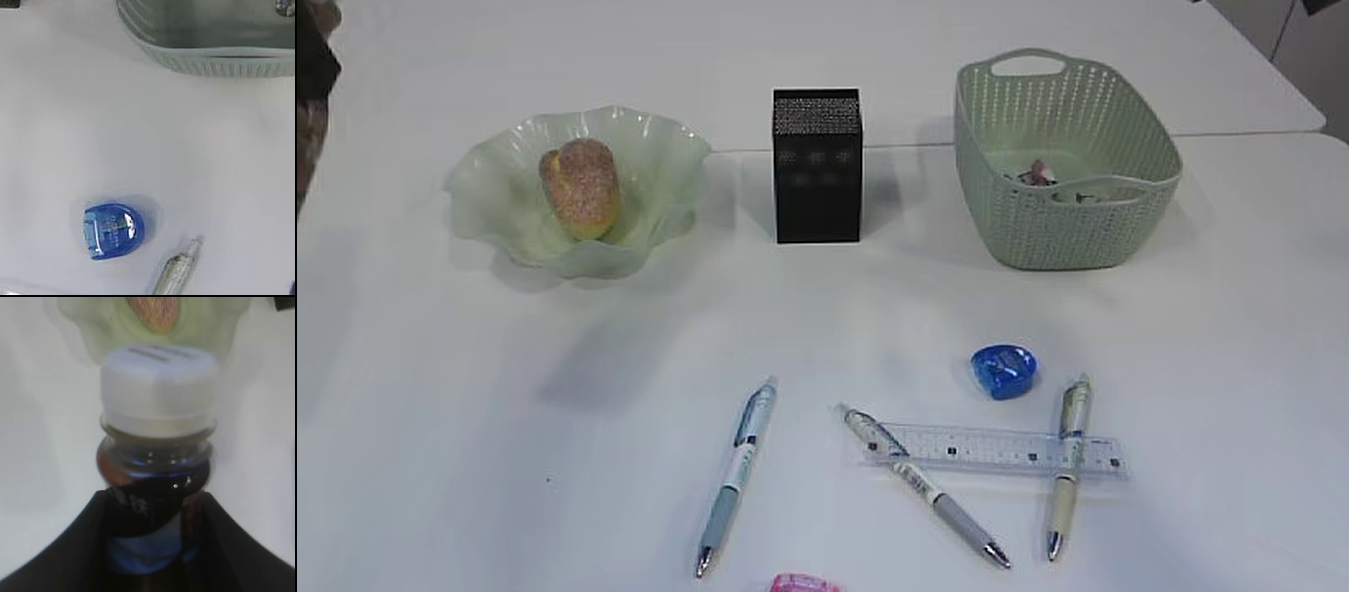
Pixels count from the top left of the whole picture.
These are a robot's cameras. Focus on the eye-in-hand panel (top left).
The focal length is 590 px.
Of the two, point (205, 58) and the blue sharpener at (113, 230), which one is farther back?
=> the blue sharpener at (113, 230)
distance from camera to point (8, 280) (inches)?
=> 16.5 inches
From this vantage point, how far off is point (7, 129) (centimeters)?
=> 43.9 centimeters
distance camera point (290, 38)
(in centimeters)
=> 41.4 centimeters
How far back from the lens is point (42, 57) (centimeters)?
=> 44.5 centimeters
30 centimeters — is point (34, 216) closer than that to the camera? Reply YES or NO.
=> NO
